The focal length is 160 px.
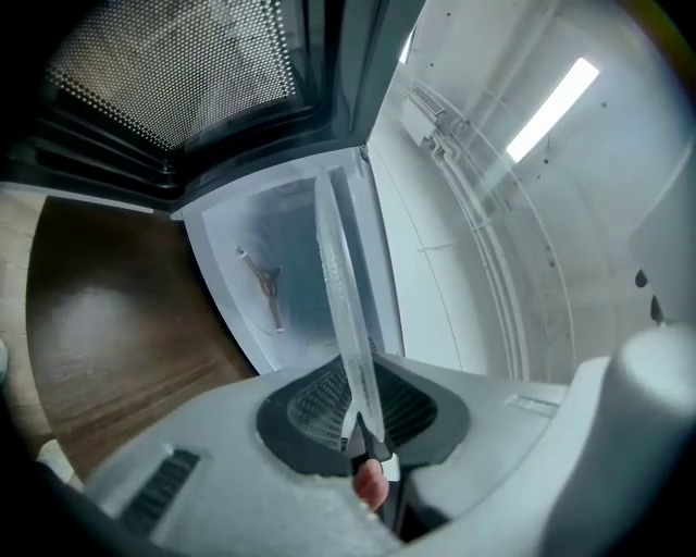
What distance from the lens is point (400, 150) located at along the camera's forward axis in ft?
8.130

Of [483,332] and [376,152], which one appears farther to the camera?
[376,152]

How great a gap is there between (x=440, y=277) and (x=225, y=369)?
231.9cm

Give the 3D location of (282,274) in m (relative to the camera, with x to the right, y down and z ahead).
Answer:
(-0.174, -0.003, 0.392)

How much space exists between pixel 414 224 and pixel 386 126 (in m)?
2.354

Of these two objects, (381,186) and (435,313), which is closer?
(435,313)

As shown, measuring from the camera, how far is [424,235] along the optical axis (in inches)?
84.76

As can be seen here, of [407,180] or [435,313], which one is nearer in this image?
[435,313]

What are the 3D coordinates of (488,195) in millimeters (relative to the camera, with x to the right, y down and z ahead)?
(1959, -1157, 1812)

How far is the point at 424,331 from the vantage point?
6.201 feet

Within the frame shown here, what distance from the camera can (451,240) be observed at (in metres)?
2.177

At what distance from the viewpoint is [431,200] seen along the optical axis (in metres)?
2.290

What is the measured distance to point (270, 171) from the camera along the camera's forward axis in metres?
0.148

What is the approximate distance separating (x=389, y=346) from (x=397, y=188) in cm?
257.5

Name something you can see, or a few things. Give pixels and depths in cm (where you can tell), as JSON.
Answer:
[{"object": "three-armed drive hub", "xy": [265, 286], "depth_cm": 30.5}, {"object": "plate", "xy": [342, 293]}]

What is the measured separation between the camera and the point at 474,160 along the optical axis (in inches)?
71.04

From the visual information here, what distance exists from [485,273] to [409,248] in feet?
4.352

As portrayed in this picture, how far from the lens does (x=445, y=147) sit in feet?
6.063
